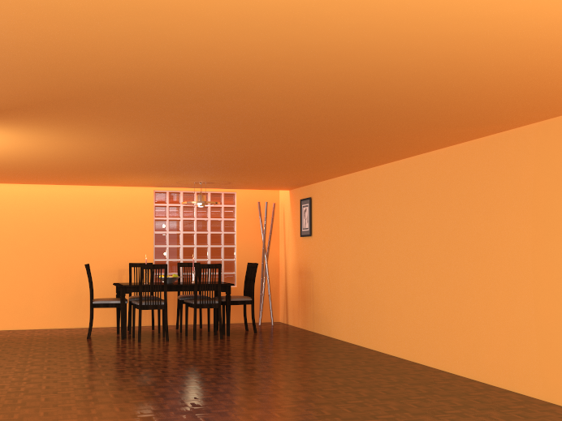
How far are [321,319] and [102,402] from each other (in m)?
4.04

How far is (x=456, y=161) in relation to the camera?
541 centimetres

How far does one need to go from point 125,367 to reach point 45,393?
3.74 ft

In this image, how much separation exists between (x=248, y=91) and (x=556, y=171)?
198 cm

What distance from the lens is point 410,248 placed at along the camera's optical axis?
6.07 metres

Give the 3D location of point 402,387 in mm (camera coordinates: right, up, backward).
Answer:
(817, -1192, -4831)

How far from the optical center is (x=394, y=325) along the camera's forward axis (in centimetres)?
633

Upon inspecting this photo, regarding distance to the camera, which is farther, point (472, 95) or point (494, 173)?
point (494, 173)

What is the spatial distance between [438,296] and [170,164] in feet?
8.62

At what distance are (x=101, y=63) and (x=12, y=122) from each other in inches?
63.9

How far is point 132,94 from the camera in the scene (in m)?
3.67

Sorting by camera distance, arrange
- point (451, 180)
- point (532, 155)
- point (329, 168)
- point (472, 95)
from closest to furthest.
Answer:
1. point (472, 95)
2. point (532, 155)
3. point (451, 180)
4. point (329, 168)

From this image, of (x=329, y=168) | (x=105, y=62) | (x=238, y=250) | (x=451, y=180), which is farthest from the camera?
(x=238, y=250)

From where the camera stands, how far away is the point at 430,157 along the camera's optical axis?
228 inches

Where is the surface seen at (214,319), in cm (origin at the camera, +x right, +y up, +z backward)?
(-74, -121, -798)

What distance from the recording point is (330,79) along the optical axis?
3.38m

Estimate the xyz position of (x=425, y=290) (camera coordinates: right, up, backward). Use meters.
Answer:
(1.16, -0.65, -5.82)

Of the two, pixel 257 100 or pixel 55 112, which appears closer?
pixel 257 100

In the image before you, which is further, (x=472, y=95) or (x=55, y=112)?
(x=55, y=112)

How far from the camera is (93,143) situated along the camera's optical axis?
525cm

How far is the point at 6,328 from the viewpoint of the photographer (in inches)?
334

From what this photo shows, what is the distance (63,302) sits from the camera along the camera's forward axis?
28.6ft

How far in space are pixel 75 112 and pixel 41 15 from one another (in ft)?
5.59
